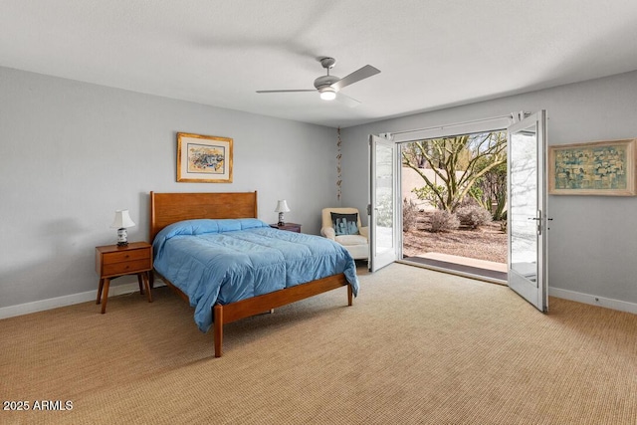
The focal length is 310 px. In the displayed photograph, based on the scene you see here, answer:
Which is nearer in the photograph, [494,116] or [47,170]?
[47,170]

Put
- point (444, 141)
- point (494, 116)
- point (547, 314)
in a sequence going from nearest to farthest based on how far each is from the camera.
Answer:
1. point (547, 314)
2. point (494, 116)
3. point (444, 141)

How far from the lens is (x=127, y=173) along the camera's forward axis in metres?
3.97

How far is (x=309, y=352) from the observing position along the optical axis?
2549mm

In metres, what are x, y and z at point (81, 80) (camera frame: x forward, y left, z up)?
(3.58, 2.71, 1.51)

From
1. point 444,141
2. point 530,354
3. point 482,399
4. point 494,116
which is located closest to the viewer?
point 482,399

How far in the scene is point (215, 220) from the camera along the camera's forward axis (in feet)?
14.3

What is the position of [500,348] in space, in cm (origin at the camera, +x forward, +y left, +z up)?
(260, -151, -113)

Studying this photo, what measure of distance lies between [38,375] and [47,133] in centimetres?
255

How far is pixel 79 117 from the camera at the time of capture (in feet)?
11.9

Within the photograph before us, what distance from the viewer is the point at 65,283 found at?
3.60 m

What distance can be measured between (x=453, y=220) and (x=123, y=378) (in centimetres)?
791

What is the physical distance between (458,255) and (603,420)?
190 inches

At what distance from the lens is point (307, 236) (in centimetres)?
388

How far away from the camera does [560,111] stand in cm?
378

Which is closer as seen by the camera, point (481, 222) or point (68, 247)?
point (68, 247)

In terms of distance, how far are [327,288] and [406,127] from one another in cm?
330

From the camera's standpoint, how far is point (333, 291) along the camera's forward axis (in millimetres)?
4086

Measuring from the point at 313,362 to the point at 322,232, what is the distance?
10.7 ft

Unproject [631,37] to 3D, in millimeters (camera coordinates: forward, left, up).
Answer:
(2605, -2599, 1455)

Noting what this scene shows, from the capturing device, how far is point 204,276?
2.67 meters

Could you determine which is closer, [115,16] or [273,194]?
[115,16]

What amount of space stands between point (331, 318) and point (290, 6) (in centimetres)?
274
